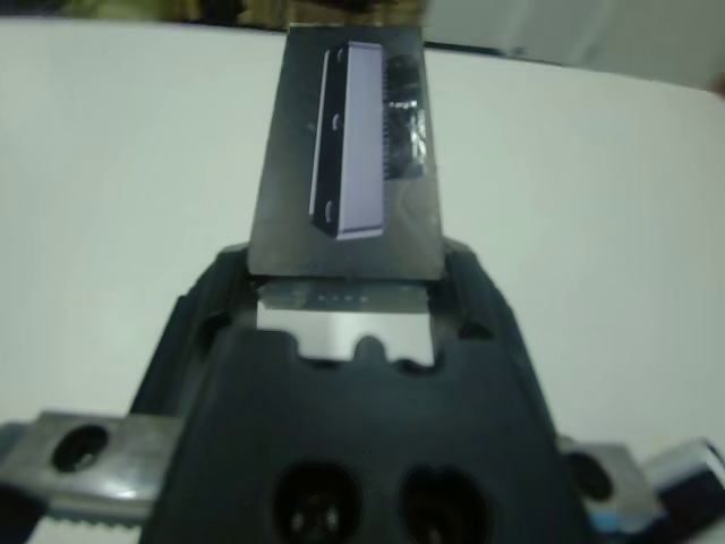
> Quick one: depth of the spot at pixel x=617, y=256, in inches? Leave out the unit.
11.1
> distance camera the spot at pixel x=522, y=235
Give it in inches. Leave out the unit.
11.0
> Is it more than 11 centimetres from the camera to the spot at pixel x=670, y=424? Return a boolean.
True
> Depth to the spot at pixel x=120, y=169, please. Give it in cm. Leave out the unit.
25.7
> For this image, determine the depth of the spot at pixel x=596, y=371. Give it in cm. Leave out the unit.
21.4
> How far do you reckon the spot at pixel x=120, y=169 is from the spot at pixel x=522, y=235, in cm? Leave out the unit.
32.6
